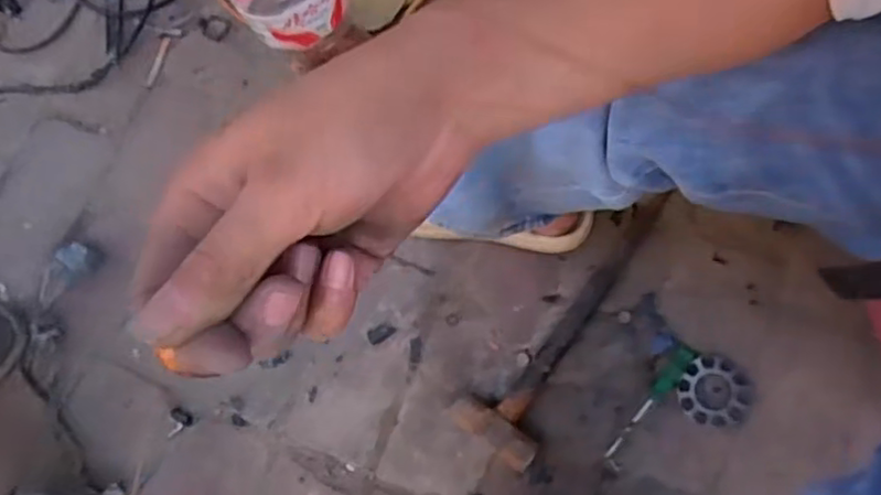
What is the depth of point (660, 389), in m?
0.761
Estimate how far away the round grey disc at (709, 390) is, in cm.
77.4
